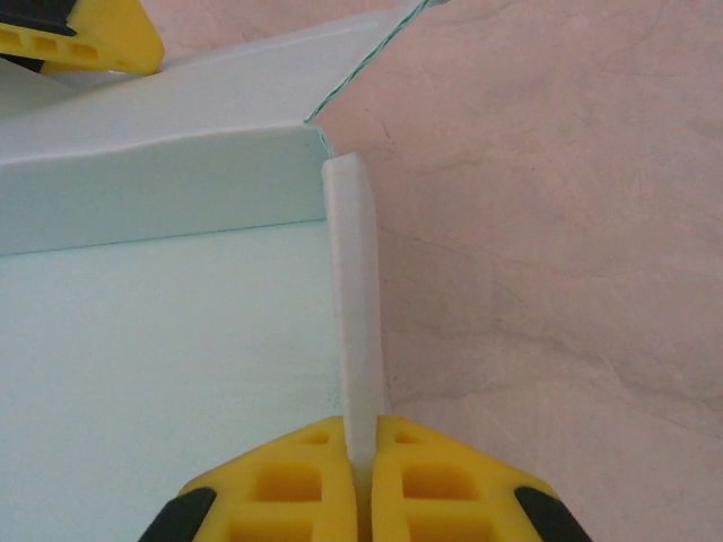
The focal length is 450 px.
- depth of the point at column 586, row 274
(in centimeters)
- approx. 23.7 cm
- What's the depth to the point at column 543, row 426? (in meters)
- approx. 0.214 m
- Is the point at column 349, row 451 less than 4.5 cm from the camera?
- nope
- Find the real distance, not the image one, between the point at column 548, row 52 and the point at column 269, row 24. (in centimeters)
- approx. 24.4 cm
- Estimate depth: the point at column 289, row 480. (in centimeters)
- approx. 7.2 cm
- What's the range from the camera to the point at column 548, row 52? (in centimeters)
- approx. 30.1 cm
